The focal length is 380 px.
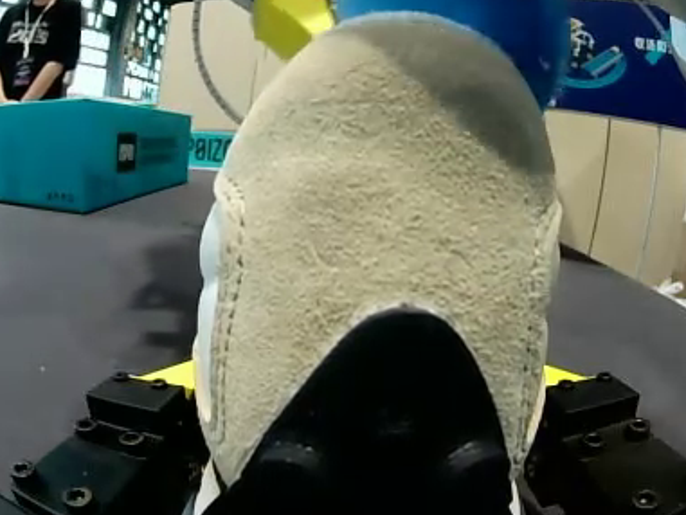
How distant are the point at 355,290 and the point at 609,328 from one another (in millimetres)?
256

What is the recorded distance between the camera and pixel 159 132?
1.833 ft

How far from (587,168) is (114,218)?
2.486 meters

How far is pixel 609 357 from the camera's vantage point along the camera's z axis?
0.183 meters

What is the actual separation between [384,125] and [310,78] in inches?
0.57

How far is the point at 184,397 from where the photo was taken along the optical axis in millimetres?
78

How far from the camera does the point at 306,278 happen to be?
56mm

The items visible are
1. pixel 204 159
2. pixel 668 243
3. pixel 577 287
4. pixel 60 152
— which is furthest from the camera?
pixel 668 243

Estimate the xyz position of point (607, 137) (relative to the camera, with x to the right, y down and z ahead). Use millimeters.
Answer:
(1692, -722, 1916)

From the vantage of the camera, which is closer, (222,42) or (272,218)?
(272,218)

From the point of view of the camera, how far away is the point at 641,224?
1.989 m

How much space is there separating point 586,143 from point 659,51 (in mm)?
850

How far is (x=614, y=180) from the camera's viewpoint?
77.56 inches

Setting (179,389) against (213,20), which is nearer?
(179,389)

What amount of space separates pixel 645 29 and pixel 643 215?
1.278m

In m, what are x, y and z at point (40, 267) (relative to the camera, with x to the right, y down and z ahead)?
(-0.233, 0.016, 0.225)

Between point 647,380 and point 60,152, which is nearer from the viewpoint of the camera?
point 647,380

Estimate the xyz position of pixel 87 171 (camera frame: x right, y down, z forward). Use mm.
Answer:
(-315, -94, 382)

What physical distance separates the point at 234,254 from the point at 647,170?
2.760m

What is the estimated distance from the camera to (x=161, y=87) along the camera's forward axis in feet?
7.785

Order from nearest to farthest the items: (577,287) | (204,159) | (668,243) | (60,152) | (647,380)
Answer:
1. (647,380)
2. (577,287)
3. (60,152)
4. (204,159)
5. (668,243)

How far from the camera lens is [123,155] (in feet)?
1.500

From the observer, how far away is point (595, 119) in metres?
1.915
